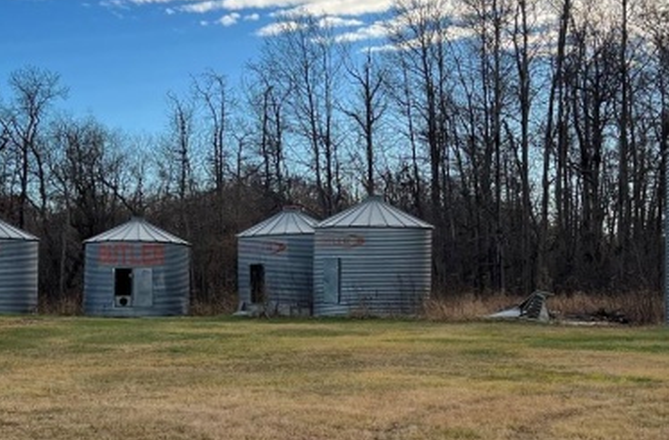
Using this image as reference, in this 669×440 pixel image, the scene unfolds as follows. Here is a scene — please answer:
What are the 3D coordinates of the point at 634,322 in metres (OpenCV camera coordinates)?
(7.74, 2.67, 25.72)

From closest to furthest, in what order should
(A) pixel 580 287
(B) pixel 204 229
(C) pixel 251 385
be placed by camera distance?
(C) pixel 251 385, (A) pixel 580 287, (B) pixel 204 229

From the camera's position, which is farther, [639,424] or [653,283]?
[653,283]

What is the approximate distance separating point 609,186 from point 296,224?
14404 mm

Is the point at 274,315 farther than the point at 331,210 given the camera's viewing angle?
No

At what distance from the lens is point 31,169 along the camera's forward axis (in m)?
47.4

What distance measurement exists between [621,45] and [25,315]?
24.5 meters

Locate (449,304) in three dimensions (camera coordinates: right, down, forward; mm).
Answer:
(3346, 2482, 28885)

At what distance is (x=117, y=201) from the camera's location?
4734 cm

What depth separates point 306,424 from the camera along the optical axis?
28.3ft

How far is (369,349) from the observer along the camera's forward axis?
55.1 ft

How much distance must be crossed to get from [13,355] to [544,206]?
26.6 metres

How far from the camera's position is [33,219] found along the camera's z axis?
1854 inches

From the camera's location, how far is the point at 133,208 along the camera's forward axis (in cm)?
4640

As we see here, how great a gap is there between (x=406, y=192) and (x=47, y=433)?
3778cm

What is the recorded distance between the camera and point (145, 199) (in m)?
48.1

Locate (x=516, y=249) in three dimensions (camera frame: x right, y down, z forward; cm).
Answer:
(750, 124, 4126)

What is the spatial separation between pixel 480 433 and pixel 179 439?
248 cm

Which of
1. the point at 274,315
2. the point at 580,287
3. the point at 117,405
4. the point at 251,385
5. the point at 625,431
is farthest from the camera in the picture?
the point at 580,287

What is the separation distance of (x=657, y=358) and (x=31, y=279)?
79.3ft

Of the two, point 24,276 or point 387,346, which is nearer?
point 387,346

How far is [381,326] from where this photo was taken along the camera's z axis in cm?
2394

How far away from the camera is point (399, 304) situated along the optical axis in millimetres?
30257
